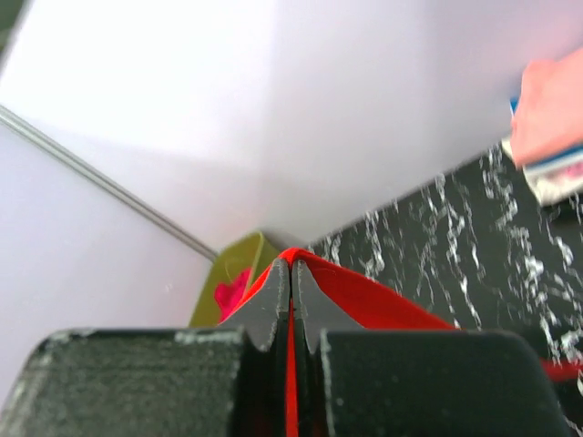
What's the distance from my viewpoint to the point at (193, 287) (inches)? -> 45.6 in.
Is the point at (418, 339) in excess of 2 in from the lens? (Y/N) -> N.
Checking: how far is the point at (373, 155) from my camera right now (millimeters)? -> 905 mm.
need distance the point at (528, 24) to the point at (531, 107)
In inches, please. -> 6.1 in.
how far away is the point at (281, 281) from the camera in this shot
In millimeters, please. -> 116 mm.
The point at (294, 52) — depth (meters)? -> 0.740 m.
